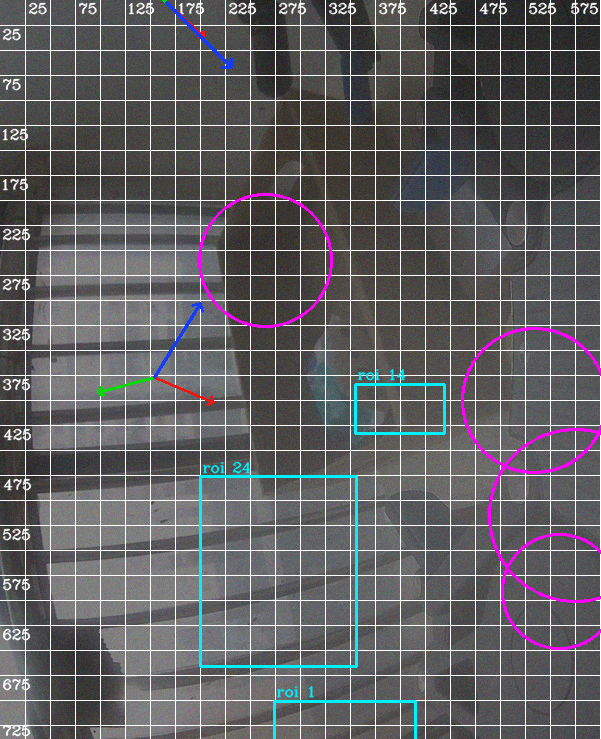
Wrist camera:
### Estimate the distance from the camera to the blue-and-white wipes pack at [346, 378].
Approximately 39.3 centimeters.

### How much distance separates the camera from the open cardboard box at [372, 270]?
Its depth is about 27.5 centimeters.

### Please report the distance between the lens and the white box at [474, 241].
That's 27.5 centimeters.

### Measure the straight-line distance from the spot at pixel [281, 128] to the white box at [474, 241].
I'd say 24.1 centimeters.

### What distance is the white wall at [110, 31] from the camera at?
Its depth is about 53.4 centimeters.

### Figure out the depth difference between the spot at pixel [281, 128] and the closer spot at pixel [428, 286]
by 10.6 centimeters

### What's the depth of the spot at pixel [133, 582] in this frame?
I'd estimate 61.7 centimeters.

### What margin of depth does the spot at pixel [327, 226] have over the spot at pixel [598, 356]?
Roughly 46.4 centimeters farther from the camera.

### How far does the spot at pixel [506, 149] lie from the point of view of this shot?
Approximately 6.0 centimeters.

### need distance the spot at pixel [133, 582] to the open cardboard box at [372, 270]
I get 62.1 centimeters.

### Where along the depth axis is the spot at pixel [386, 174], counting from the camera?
Somewhere near 33.0 centimeters.

